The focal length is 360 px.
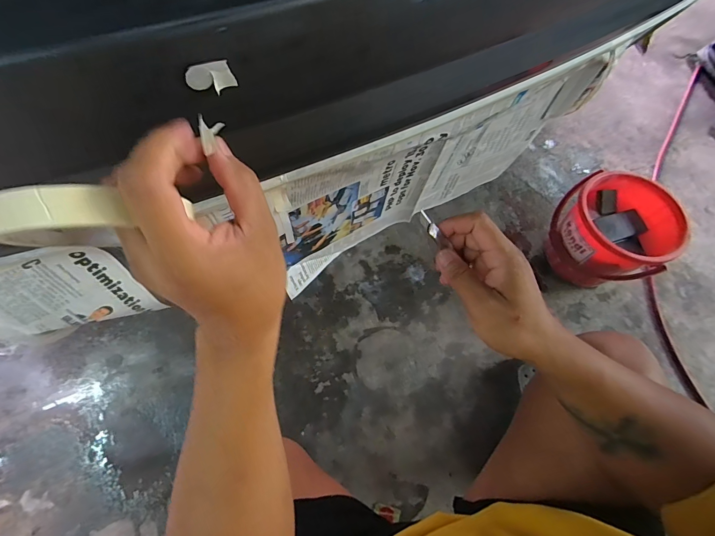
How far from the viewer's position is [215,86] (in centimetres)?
23.3

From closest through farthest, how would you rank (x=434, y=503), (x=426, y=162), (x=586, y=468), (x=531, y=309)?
(x=531, y=309) → (x=586, y=468) → (x=426, y=162) → (x=434, y=503)

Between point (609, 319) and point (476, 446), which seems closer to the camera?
point (476, 446)

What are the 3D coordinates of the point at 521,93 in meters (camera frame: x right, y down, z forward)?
(0.203, -0.216, 0.443)

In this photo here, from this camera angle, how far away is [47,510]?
727mm

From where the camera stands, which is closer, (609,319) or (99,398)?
(99,398)

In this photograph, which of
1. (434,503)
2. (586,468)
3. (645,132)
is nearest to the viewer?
(586,468)

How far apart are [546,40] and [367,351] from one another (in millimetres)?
885

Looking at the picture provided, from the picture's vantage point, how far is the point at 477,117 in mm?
432

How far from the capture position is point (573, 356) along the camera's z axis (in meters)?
0.31

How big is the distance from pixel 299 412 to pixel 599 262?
0.79m

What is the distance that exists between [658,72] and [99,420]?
7.349 ft

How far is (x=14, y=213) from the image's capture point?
0.539ft

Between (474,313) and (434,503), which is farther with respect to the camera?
(434,503)

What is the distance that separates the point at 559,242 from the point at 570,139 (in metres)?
0.55

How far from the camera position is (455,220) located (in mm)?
318

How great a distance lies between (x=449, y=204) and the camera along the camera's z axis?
106.4 centimetres

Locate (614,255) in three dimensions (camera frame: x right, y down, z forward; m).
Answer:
(0.573, -0.028, 0.797)

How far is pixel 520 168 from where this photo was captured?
1156mm

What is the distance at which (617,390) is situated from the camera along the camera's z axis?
0.32 m

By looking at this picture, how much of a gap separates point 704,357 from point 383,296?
858 mm

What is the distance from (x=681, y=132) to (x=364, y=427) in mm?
1538

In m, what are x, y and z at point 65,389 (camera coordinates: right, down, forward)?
(-0.672, 0.280, 0.822)
